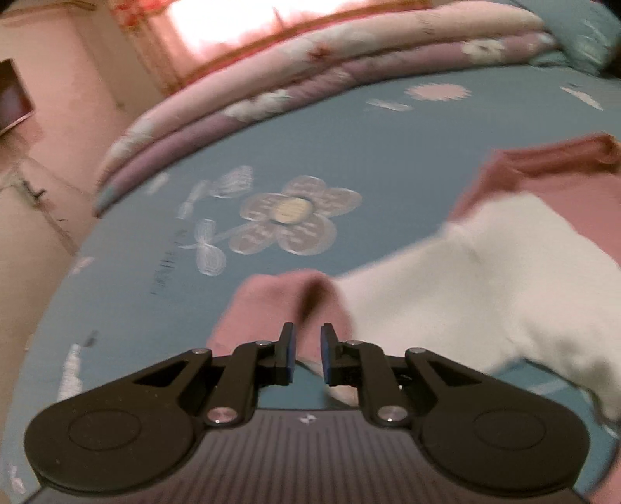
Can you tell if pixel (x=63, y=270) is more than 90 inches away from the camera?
No.
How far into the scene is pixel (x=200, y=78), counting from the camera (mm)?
1797 millimetres.
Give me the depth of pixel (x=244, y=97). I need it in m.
0.734 metres.
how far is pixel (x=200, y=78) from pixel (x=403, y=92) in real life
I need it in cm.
189.9 centimetres.
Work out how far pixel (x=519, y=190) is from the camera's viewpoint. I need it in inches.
10.2 inches.
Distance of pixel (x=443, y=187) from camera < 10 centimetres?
No.
